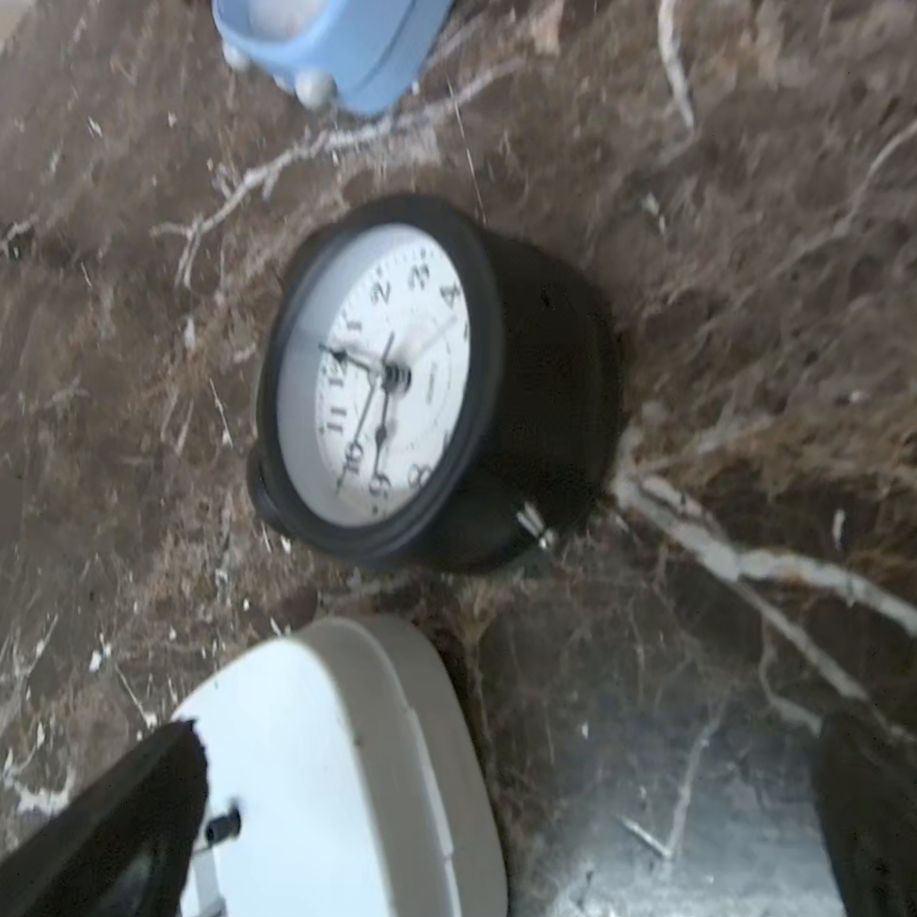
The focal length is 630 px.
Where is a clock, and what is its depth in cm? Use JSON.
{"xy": [394, 457], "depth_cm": 14.7}
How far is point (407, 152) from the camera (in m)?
0.219
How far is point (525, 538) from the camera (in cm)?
14.6
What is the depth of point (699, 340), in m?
0.149
